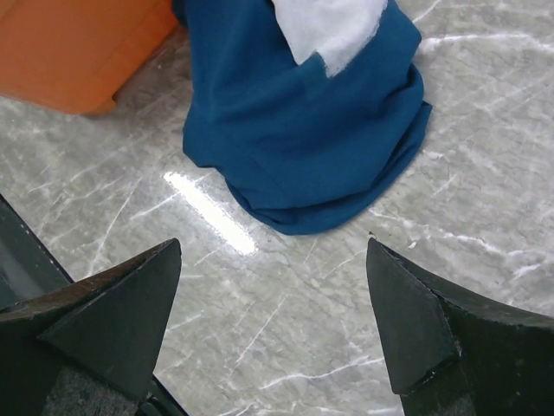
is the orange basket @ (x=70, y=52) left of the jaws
yes

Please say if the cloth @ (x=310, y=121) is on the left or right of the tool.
Looks like right.

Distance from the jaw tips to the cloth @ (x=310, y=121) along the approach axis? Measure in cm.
It's 14.6 centimetres.

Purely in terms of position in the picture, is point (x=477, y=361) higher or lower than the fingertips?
Point (x=477, y=361) is lower in the picture.

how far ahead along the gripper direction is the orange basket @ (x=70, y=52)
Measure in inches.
Close to 8.1 inches.

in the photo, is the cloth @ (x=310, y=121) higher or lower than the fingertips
In the photo, the cloth @ (x=310, y=121) appears higher than the fingertips.

